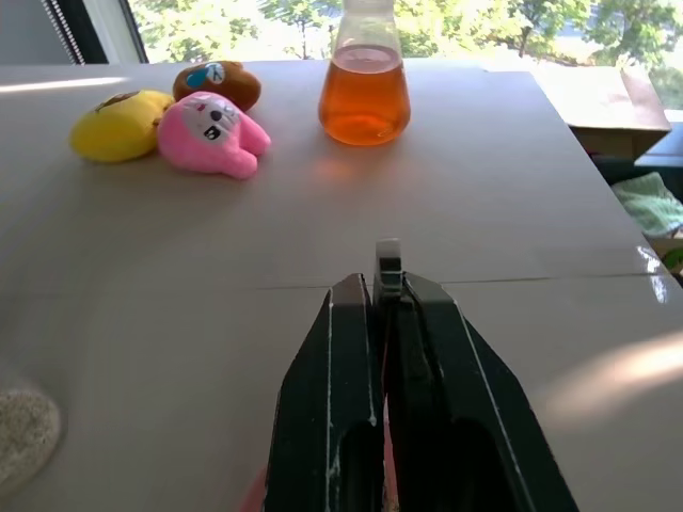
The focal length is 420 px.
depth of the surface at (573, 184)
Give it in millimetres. 395 millimeters
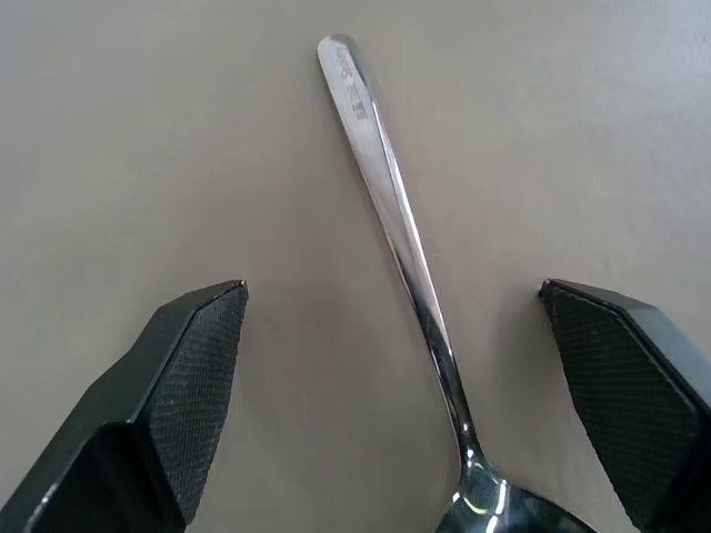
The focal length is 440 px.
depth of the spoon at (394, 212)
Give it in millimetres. 107 millimeters
